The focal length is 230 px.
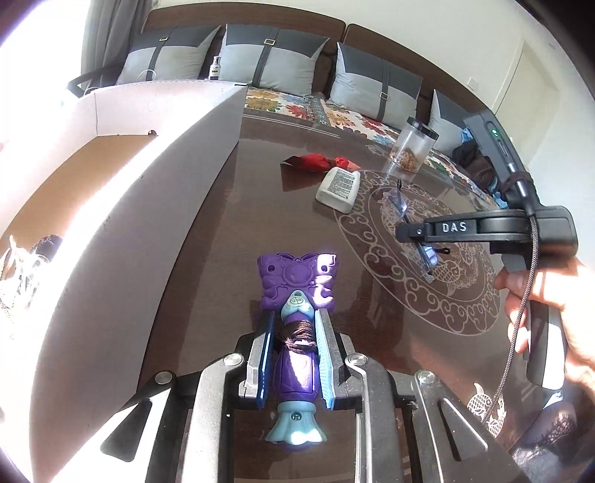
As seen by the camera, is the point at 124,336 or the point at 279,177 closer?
the point at 124,336

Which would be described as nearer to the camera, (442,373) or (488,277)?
(442,373)

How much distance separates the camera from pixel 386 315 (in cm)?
19.8

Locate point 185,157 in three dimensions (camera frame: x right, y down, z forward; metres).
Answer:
(-0.077, -0.073, 0.142)

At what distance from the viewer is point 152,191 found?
0.356 feet

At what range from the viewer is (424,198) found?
15.44 inches

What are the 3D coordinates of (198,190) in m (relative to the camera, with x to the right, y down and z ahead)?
(-0.090, -0.065, 0.201)

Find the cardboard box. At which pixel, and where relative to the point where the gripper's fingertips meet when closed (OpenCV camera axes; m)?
(123, 207), offset (-0.076, -0.057, -0.049)

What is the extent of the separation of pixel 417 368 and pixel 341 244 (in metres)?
0.150

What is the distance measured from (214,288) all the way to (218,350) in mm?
51

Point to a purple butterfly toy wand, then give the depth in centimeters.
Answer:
(297, 282), 13.6 centimeters

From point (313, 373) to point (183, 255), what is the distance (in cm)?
14.8

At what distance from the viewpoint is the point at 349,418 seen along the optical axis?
5.27 inches

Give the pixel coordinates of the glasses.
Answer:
[424, 249]

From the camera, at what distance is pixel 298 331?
110mm

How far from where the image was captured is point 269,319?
0.115m

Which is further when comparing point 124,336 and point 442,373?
point 442,373

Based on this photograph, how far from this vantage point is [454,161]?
1097 mm

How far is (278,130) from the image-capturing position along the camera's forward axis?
1.331ft

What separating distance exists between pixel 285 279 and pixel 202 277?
8.0 cm
